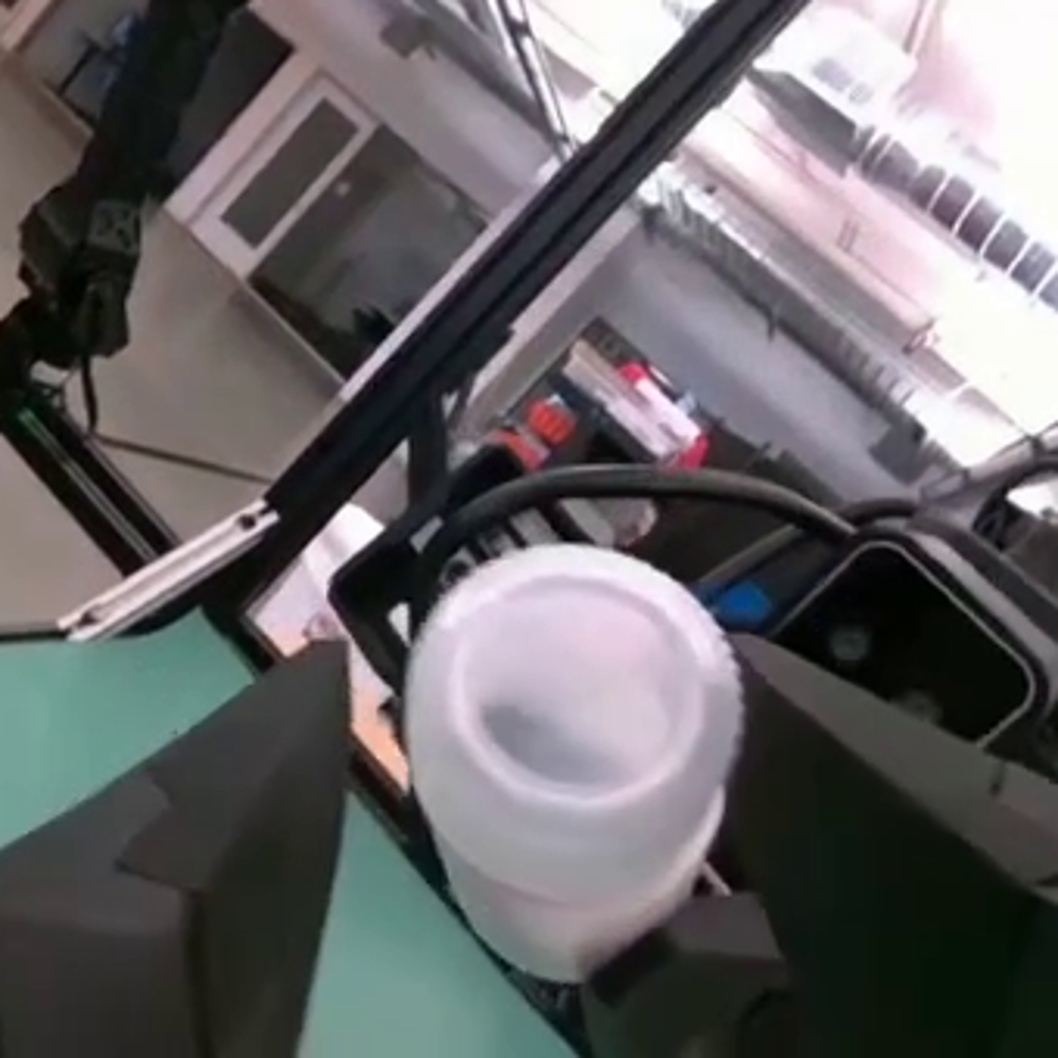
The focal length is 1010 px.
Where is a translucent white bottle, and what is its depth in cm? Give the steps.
Pixel: (574, 701)
Endpoints: (412, 762), (732, 762)
Span in the image = 732 - 412 = 320 px
Real span ≈ 3.0 cm
Depth = focal length · real span / span in the image = 1010 · 3.0 / 320 = 9.5 cm
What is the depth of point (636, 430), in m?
2.62
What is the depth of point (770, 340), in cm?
440.6
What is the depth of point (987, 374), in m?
3.90
